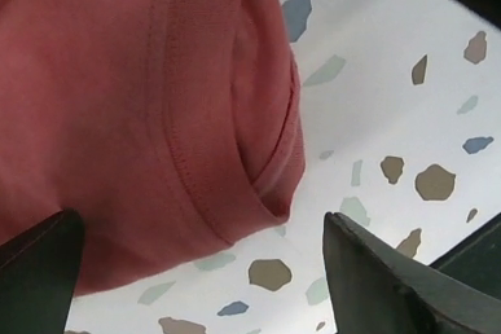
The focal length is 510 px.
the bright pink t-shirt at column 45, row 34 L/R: left
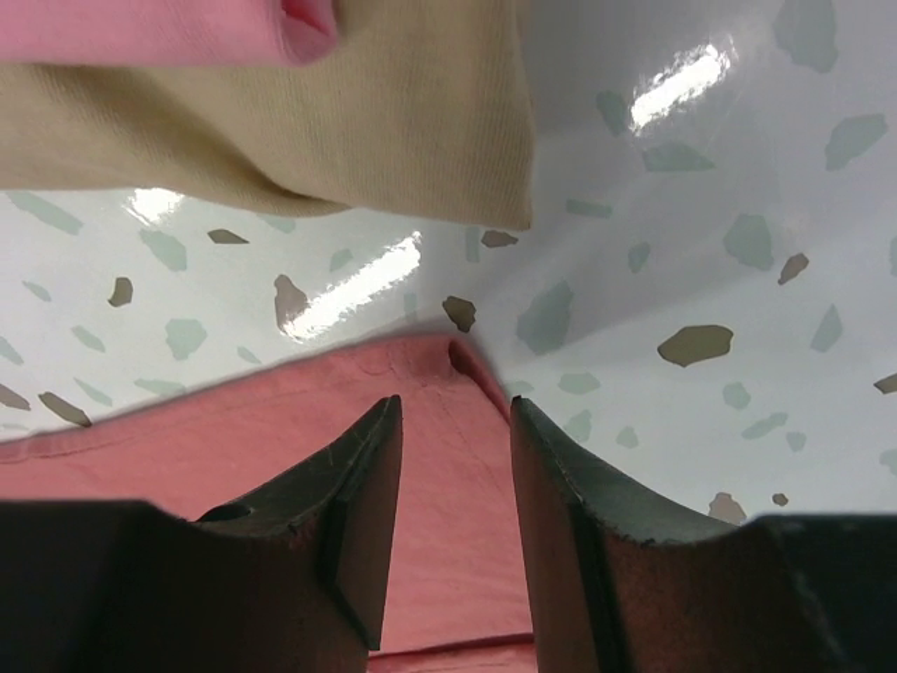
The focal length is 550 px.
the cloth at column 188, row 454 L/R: left
